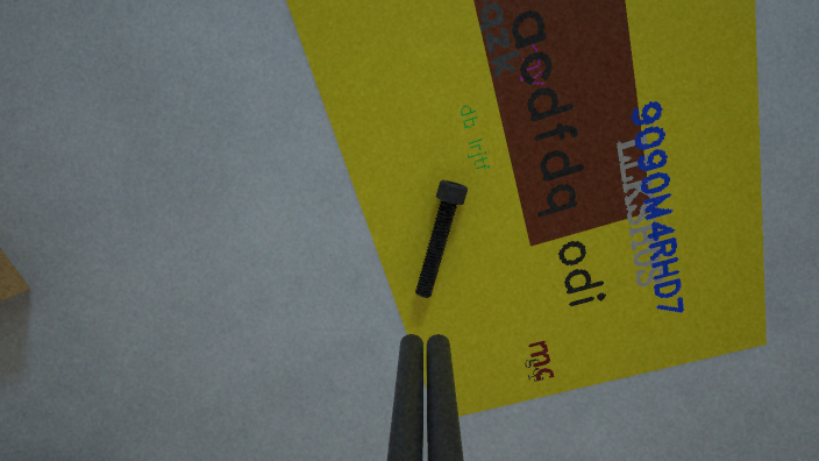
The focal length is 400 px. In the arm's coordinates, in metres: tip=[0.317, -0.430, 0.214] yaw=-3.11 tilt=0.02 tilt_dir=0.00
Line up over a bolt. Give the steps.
Bolt: at (440, 234)
Going straight down, the gripper lands at: (428, 243)
Error right in the image ≈ 0.007 m
Error up in the image ≈ 0.008 m
Image right, in the arm's axes = (cos(yaw), sin(yaw)) = (cos(-3.11), sin(-3.11)) = (-1.000, -0.032)
Image up, in the arm's axes = (-sin(yaw), cos(yaw)) = (0.032, -1.000)
Move = error right * image right + error up * image up = 0.007 * (-1.000, -0.032) + 0.008 * (0.032, -1.000) = (-0.007, -0.008) m
Target = tip + move = (0.317, -0.430) + (-0.007, -0.008) = (0.310, -0.438) m
Length of the move = sqrt((-0.007)^2 + (-0.008)^2) = 0.011 m
Lined up before moving (within 0.02 m)? 0.011 < 0.02, so yes
